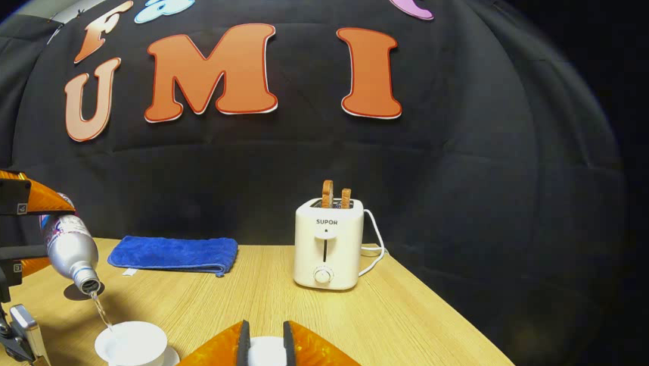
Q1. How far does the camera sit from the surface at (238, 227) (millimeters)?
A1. 622

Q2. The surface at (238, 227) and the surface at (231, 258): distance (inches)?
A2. 5.1

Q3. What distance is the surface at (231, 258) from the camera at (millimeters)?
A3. 511

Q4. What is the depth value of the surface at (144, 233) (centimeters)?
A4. 58.5

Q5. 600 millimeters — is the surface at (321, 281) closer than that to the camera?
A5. yes

